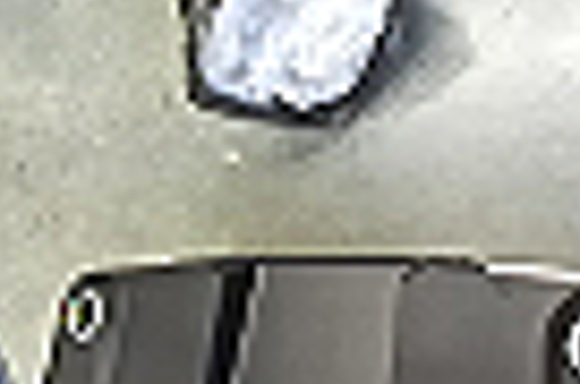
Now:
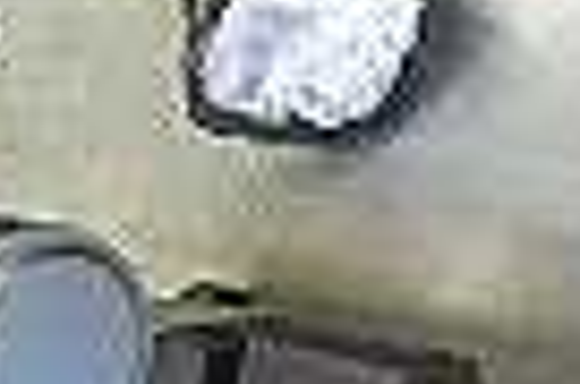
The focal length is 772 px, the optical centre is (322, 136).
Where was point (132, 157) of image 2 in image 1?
[107, 164]
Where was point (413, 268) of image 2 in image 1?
[386, 228]
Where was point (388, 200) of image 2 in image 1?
[360, 172]
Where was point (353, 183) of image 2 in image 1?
[327, 162]
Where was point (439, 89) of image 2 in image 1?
[404, 72]
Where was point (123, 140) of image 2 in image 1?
[98, 149]
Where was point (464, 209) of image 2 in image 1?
[429, 169]
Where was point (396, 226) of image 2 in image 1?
[369, 192]
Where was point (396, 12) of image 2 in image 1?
out of view
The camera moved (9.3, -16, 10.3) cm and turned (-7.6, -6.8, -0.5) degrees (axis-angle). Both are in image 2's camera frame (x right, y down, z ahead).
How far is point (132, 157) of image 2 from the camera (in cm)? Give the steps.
In image 1: (107, 164)
Lens distortion: small
Corrected for the turn = (107, 164) rotated by (7.6, 6.8, 0.5) degrees = (203, 60)
Parallax in y = 60 - 157 = -97 px
Pixels from centre = 60 - 136 = -76 px
Depth = (focal length * move down - pixels from centre * move ahead) / parallax = (772 * (-16) - (-76) * 10.3) / (-97) = (-12352 - (-782.8)) / (-97) = -11569.2 / (-97) = 119.3 cm
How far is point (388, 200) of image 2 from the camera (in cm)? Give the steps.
In image 1: (360, 172)
Lens distortion: small
Corrected for the turn = (360, 172) rotated by (7.6, 6.8, 0.5) degrees = (453, 70)
Parallax in y = 70 - 200 = -130 px
Pixels from centre = 70 - 136 = -66 px
Depth = (focal length * move down - pixels from centre * move ahead) / parallax = (772 * (-16) - (-66) * 10.3) / (-130) = (-12352 - (-679.8)) / (-130) = -11672.2 / (-130) = 89.8 cm
